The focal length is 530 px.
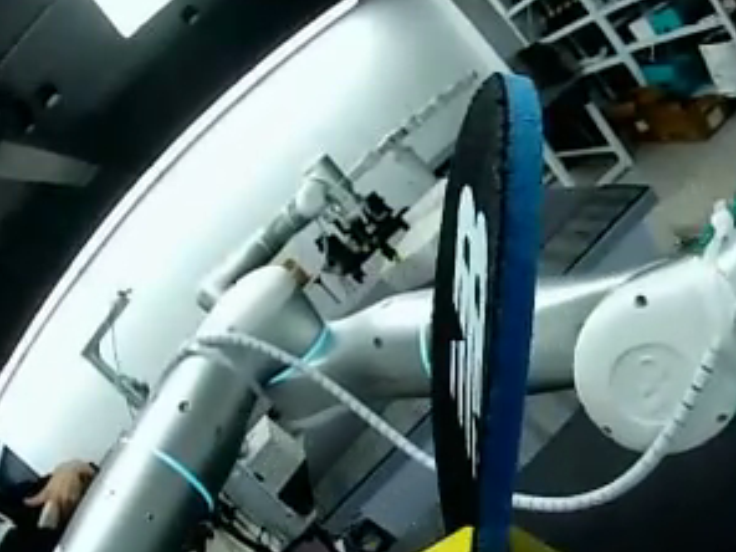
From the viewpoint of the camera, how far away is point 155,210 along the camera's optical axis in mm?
4486

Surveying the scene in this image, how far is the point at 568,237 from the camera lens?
143.1 centimetres

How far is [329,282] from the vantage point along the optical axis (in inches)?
177.81

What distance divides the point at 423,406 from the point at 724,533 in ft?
2.951

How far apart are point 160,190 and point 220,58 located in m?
1.265

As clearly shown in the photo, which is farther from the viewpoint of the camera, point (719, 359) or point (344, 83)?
point (344, 83)

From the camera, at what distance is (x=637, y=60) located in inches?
138.05

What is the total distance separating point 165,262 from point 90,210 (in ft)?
3.031

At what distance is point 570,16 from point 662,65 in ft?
3.528

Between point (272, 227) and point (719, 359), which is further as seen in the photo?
point (272, 227)

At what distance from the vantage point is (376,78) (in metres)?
4.567

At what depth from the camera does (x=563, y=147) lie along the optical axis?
4.096 metres

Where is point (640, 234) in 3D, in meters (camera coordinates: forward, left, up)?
(1.310, -0.746, 0.130)

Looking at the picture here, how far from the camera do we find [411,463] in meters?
1.251

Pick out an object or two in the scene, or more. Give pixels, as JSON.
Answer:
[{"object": "insole", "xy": [483, 297]}]

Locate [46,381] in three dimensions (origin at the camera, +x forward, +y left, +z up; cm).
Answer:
(446.4, 330.7, -89.8)

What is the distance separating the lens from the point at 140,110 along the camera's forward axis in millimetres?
4309

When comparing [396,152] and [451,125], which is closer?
[396,152]
